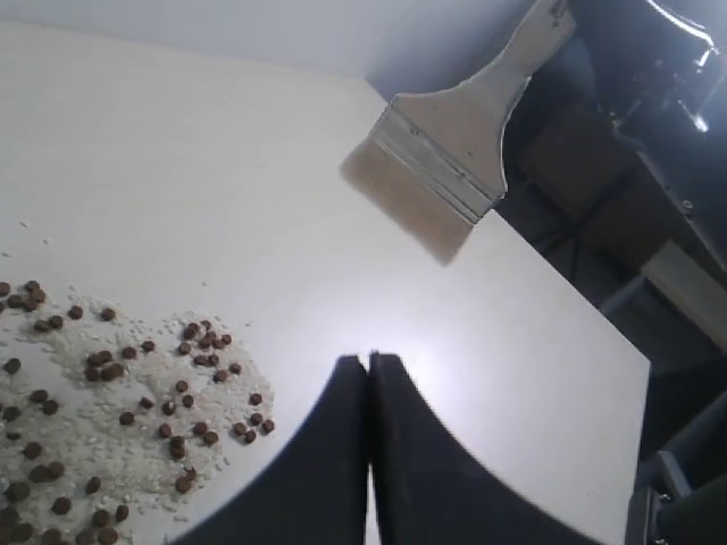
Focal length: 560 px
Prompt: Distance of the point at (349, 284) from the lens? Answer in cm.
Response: 53.0 centimetres

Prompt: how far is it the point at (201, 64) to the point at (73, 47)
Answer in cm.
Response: 16.4 centimetres

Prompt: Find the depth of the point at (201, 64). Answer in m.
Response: 0.674 metres

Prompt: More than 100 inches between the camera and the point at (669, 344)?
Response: nope

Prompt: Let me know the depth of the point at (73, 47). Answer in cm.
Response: 53.5 centimetres

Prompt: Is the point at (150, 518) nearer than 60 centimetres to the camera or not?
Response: yep

